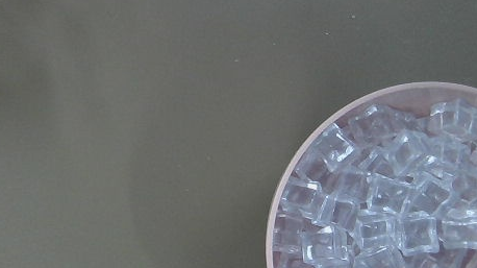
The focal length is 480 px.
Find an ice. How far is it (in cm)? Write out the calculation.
Pixel: (457, 119)
Opposite edges: (452, 136), (461, 99)
Size in pixels = √((461 - 452)² + (136 - 99)²) = 38 px
Actual size ≈ 2.5 cm
Depth = focal length · actual size / size in pixels = 480 · 2.5 / 38 = 31.6 cm
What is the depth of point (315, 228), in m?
0.320
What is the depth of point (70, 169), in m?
0.379
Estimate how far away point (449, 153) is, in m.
0.314
